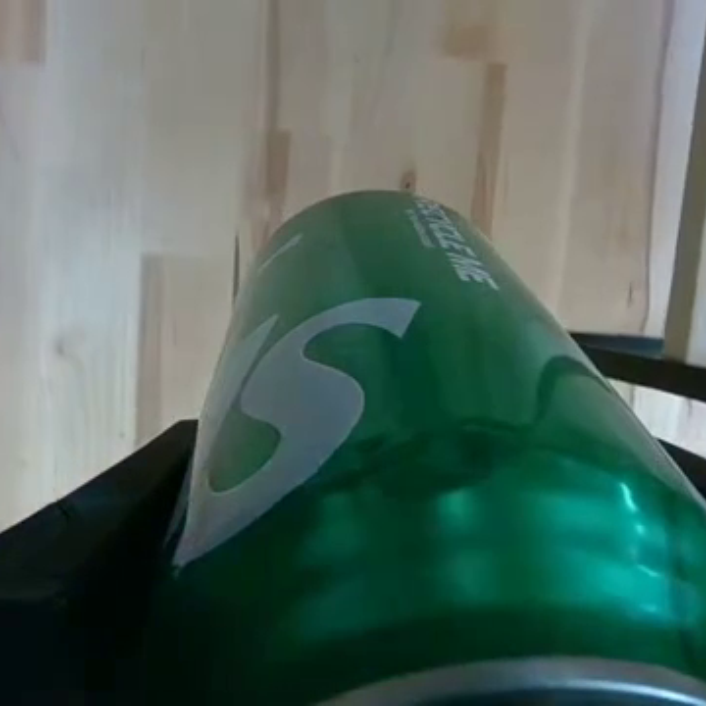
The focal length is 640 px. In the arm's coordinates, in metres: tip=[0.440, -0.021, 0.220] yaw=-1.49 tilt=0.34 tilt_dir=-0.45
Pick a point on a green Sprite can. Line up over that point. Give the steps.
Green Sprite can: pixel (455, 546)
Going straight down, the gripper lands at: (425, 453)
Gap right in the picture ≈ -0.012 m (measured parallel to the ground, though from here the point appears right of the landing spot)
Gap up in the picture ≈ 0.005 m (measured parallel to the ground, though from here the point appears below the landing spot)
Picture right, in the arm's axes = (cos(yaw), sin(yaw)) = (cos(-1.49), sin(-1.49)) = (0.081, -0.997)
Picture up, in the arm's axes = (-sin(yaw), cos(yaw)) = (0.997, 0.081)
Move = gap right × picture right + gap up × picture up = -0.012 × (0.081, -0.997) + 0.005 × (0.997, 0.081) = (0.004, 0.012) m
New position = tip + move = (0.440, -0.021) + (0.004, 0.012) = (0.444, -0.009) m
Distance to move = √(0.004² + 0.012²) = 0.013 m
Lined up before the move (within 0.02 m)? 0.013 < 0.02, so yes
